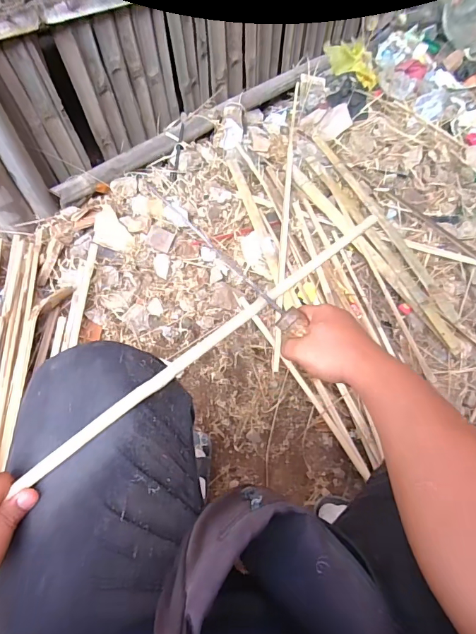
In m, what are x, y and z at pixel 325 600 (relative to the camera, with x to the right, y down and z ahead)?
(0.063, 0.206, 0.296)

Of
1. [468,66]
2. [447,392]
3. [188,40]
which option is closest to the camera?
[447,392]

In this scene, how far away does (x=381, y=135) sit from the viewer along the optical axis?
1.06 m

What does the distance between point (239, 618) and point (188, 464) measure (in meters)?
0.14

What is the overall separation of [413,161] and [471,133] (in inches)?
6.54

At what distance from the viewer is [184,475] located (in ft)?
1.34

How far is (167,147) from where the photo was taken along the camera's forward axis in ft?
3.12

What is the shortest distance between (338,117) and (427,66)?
36.4cm

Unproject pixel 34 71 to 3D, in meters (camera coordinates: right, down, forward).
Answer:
(-0.364, -0.440, 0.729)

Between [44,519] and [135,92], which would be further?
[135,92]

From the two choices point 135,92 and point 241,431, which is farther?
point 135,92

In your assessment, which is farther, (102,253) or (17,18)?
(102,253)

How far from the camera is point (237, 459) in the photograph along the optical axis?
29.64 inches

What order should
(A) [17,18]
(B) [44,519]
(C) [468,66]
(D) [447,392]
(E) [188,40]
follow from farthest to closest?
(C) [468,66] > (E) [188,40] > (D) [447,392] > (A) [17,18] > (B) [44,519]

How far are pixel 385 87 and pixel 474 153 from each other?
30.6cm

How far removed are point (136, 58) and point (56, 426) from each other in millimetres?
783

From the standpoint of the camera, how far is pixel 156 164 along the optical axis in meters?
0.95

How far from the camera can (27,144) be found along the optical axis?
81.7cm

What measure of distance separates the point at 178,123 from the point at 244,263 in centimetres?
38.5

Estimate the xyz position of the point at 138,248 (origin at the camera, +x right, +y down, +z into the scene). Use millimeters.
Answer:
(-214, -147, 877)

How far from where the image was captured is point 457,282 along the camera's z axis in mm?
888

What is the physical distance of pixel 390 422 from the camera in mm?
345

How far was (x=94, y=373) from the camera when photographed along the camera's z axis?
1.312 feet
